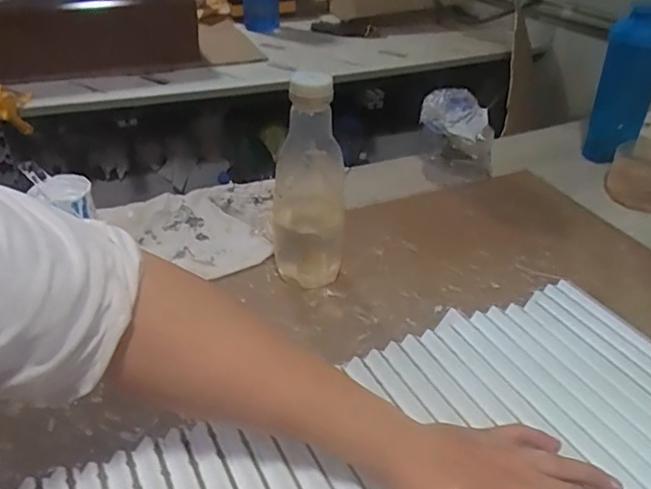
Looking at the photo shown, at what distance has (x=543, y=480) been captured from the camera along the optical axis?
0.365 metres

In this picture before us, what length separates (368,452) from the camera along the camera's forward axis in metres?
0.344

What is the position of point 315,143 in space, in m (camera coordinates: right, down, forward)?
(-0.010, -0.103, 0.576)

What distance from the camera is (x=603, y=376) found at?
0.475 metres

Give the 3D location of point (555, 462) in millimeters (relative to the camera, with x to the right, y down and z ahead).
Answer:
(155, 147, 378)

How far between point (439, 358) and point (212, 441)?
0.203m

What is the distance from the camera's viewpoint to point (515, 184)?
812 millimetres

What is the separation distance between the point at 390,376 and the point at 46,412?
0.293 metres

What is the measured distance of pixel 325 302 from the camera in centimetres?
61.5

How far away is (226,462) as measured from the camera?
40.2cm

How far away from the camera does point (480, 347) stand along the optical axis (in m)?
0.502

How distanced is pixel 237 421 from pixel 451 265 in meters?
0.423

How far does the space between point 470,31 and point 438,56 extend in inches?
4.71

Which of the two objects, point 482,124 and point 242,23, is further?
point 242,23

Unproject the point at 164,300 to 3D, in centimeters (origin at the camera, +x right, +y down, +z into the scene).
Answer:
(-9.0, 3.2, 31.6)

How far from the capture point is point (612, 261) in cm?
65.6

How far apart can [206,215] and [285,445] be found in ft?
1.409

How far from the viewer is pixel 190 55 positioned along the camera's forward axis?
5.207 ft

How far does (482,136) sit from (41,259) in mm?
654

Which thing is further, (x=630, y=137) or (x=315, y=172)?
(x=630, y=137)

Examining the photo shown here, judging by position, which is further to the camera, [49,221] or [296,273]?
[296,273]

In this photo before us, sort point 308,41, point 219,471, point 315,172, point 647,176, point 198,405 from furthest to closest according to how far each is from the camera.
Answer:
point 308,41, point 647,176, point 315,172, point 219,471, point 198,405

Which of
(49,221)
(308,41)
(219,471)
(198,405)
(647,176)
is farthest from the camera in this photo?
(308,41)
